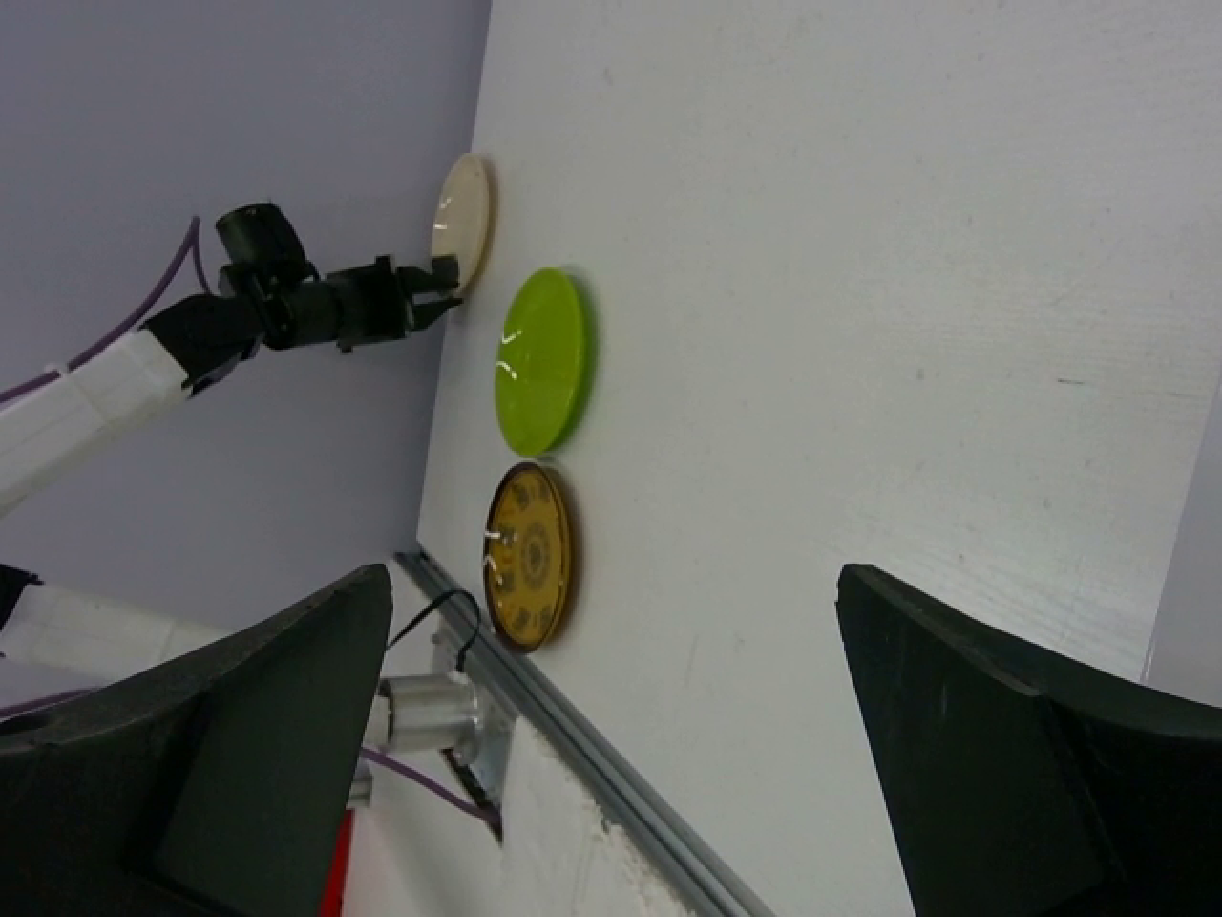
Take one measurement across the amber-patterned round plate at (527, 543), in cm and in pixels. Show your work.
Real size ≈ 14.8 cm
Edges: (527, 463), (527, 652)
Size in pixels = 652 - 463 = 189 px
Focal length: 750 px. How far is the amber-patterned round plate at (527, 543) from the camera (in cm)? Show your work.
Depth = focal length * real size / size in pixels = 750 * 14.8 / 189 = 58.7 cm
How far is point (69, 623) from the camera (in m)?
0.506
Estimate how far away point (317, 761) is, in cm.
11.2
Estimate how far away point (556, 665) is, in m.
0.562
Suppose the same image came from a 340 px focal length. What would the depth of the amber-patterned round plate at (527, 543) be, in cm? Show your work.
Depth = focal length * real size / size in pixels = 340 * 14.8 / 189 = 26.6 cm
